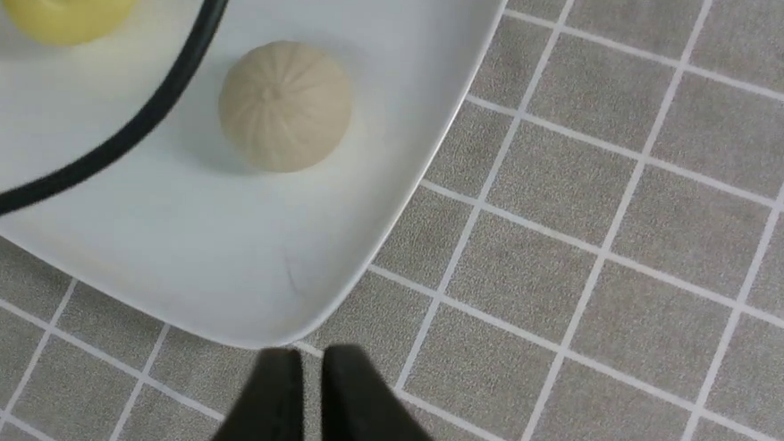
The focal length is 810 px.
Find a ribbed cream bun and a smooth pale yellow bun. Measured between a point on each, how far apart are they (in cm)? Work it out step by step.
Ribbed cream bun: pixel (285, 106), depth ≈ 30.2 cm
Smooth pale yellow bun: pixel (88, 10), depth ≈ 34.0 cm
Difference across the image ≈ 9.3 cm
Depth difference = 34.0 − 30.2 = 3.8 cm
Straight-line distance = √(difference across the image² + depth difference²) = √(9.3² + 3.8²) = 10.0 cm
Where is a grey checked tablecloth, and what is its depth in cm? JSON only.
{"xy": [622, 218], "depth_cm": 30.5}
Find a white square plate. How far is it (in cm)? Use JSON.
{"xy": [185, 245], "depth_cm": 34.0}
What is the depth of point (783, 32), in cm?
30.7
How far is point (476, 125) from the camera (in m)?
0.33
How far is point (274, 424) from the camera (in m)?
0.09
